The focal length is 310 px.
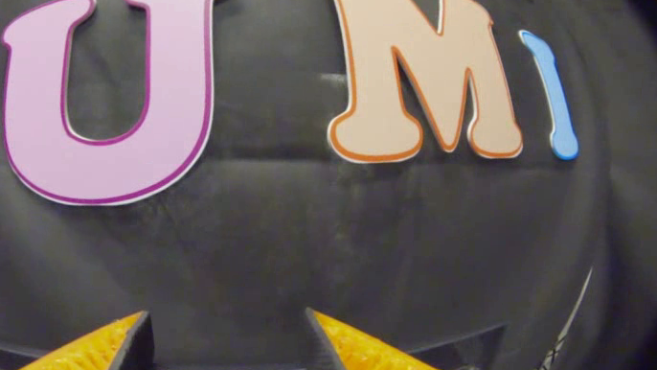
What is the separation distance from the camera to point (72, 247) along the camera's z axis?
0.245 meters

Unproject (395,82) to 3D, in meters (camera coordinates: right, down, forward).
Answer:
(0.083, -0.132, 0.343)

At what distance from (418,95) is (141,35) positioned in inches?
12.72

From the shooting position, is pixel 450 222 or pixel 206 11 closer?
pixel 206 11

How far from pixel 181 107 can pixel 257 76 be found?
86mm

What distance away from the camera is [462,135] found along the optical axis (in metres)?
0.379

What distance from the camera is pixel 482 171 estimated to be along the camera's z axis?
391mm

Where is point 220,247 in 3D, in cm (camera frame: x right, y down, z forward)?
(-10.5, 7.2, 29.3)

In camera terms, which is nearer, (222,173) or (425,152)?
(222,173)

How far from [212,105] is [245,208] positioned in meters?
0.123

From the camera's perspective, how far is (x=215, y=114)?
28.9 cm

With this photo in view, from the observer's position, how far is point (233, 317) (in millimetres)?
298

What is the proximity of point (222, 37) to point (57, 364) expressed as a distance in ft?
1.127

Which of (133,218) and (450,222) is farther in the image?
(450,222)

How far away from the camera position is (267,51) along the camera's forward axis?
303 millimetres

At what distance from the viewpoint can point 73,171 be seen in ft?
0.805

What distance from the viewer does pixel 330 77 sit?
12.71 inches

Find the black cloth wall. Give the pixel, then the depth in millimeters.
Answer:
[269,243], 308 millimeters
